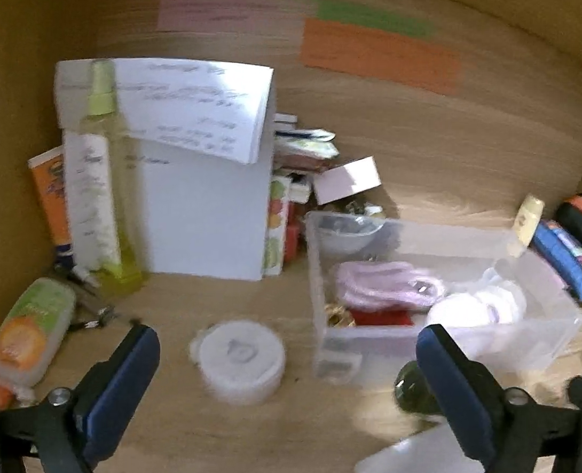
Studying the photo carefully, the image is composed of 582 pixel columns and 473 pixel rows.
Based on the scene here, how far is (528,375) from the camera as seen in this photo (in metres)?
0.24

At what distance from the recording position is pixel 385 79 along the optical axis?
35.8 centimetres

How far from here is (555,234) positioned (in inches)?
15.11

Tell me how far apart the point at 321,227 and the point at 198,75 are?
0.19 meters

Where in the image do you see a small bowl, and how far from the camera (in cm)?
(348,231), 34.1 cm

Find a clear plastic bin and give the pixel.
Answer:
[550, 334]

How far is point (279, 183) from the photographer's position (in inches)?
12.16

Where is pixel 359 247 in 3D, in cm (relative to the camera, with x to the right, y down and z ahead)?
(7.5, 1.2, 35.2)

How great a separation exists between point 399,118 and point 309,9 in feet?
0.57

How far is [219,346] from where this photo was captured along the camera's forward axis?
22.4 centimetres

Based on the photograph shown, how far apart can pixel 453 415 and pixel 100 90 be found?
287 millimetres

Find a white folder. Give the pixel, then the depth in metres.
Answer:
(204, 206), 0.298 metres

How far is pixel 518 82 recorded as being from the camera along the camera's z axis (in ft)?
1.14

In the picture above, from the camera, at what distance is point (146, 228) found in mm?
307

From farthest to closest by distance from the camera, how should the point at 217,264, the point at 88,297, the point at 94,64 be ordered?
the point at 217,264 → the point at 88,297 → the point at 94,64

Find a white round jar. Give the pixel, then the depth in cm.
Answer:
(242, 365), 21.3 cm

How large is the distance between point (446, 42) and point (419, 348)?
1.285 ft

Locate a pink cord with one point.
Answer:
(384, 284)

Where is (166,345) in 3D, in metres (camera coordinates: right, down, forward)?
(-0.104, 0.091, 0.250)

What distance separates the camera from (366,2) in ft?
1.01

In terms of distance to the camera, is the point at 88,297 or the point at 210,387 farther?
the point at 88,297

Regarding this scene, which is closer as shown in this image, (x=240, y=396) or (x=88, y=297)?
(x=240, y=396)
